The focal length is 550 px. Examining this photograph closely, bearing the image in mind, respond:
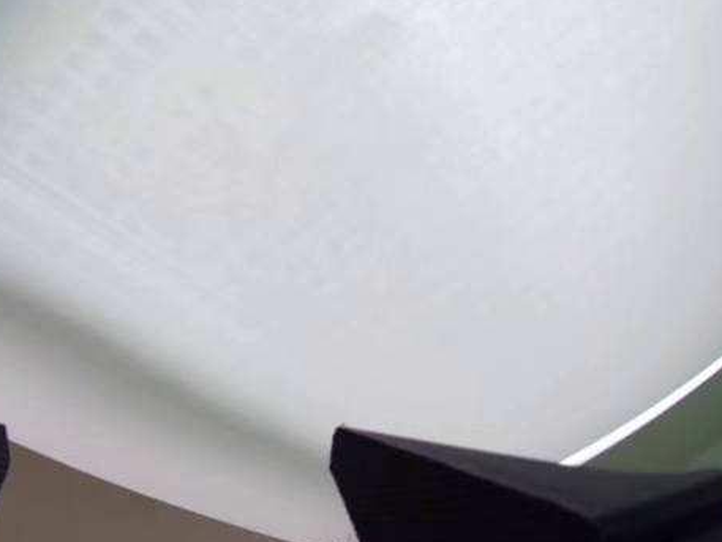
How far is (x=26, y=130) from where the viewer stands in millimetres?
346

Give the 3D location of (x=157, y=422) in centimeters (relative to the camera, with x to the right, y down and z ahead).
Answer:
(-25.6, 19.8, 64.8)

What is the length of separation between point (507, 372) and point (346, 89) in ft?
1.71

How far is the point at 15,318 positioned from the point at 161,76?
0.30 metres

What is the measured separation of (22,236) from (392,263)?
359 mm

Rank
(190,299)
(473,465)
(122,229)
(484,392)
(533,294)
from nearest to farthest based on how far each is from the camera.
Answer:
(473,465) → (122,229) → (190,299) → (533,294) → (484,392)

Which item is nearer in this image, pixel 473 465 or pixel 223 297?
pixel 473 465

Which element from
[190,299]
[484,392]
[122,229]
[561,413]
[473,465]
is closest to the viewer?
[473,465]

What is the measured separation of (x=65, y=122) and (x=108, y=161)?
0.161ft

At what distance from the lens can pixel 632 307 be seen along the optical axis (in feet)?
2.52

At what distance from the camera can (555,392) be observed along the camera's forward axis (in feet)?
2.90

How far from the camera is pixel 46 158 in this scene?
36.9cm

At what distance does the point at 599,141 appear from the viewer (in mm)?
521

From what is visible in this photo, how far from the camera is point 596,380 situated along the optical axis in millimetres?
904

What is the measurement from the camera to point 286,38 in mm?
368

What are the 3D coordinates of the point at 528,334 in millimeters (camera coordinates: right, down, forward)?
(238, 81, 732)

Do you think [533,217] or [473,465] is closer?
[473,465]

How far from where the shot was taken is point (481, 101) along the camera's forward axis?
45.2 cm

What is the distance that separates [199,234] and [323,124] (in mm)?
149

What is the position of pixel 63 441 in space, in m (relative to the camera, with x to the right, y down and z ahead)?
(-0.372, 0.224, 0.600)

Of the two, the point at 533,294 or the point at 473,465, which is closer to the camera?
the point at 473,465

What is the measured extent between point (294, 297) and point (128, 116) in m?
0.26

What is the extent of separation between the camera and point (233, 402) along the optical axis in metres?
0.66
